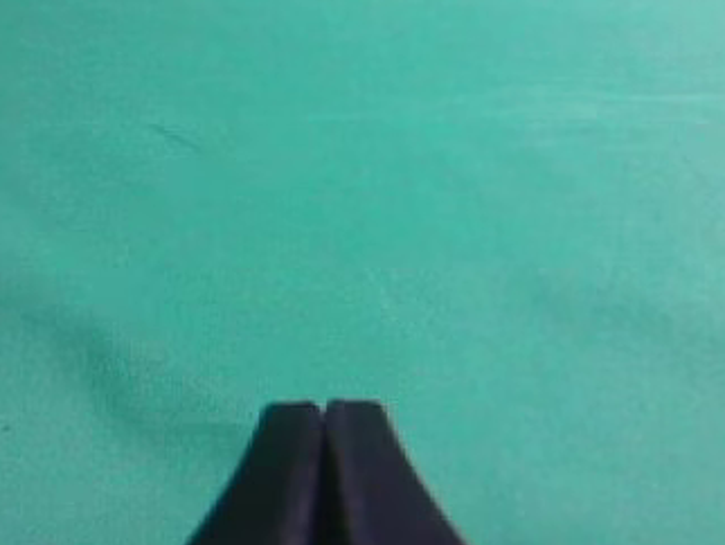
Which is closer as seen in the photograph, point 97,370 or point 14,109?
point 97,370

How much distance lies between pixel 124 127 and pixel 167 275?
6.6 centimetres

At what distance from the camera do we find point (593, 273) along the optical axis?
0.323 meters

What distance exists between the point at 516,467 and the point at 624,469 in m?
0.027

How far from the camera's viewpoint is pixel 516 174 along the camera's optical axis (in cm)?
34.8

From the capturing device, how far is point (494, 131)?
1.182 feet

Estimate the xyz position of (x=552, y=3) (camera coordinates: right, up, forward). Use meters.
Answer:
(0.071, 0.100, 0.410)

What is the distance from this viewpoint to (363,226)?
1.083ft

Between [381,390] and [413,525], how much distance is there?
0.583 ft

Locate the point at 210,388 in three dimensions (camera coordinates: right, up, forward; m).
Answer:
(-0.040, -0.030, 0.291)

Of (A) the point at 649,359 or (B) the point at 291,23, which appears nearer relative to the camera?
(A) the point at 649,359

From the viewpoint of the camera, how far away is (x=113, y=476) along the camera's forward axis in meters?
0.275

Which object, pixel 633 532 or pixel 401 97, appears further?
pixel 401 97

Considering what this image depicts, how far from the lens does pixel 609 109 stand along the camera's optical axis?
371mm

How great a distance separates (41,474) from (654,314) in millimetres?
170

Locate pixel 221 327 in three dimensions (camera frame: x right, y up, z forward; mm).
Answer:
(-39, -15, 304)

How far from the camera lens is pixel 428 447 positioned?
0.285 meters

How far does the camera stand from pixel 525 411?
293 millimetres

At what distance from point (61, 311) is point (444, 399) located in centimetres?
10.8

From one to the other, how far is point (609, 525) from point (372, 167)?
130 millimetres

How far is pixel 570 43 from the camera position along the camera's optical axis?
39.4 centimetres
